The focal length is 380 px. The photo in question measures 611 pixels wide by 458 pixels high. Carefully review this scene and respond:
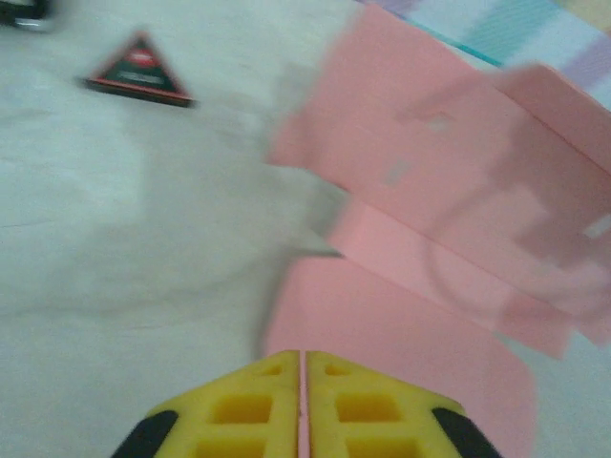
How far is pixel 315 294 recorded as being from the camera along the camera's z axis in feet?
0.807

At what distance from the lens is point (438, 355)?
0.269 m

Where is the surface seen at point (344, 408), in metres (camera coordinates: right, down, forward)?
(0.008, 0.034, 0.071)

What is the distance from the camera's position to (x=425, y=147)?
0.745 ft

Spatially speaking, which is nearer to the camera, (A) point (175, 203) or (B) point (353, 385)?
(B) point (353, 385)

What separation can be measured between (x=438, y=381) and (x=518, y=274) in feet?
0.354

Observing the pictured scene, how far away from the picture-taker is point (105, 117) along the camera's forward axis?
9.11 inches

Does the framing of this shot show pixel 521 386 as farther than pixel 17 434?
Yes

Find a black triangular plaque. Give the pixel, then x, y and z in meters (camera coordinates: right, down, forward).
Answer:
[140,66], at (-0.106, -0.109, 0.247)

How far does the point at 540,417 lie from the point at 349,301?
18.9 cm

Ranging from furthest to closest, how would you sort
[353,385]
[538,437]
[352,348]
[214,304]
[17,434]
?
[538,437] > [352,348] > [214,304] > [17,434] > [353,385]

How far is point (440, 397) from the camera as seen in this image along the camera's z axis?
67 millimetres

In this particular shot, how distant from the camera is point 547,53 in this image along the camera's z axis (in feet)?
1.692

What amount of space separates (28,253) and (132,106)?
0.366 ft

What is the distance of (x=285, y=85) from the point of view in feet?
1.020

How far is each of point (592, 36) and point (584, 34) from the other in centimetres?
1.2

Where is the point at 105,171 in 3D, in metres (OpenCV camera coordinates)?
(-0.114, -0.035, 0.218)

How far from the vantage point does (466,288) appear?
0.291 m
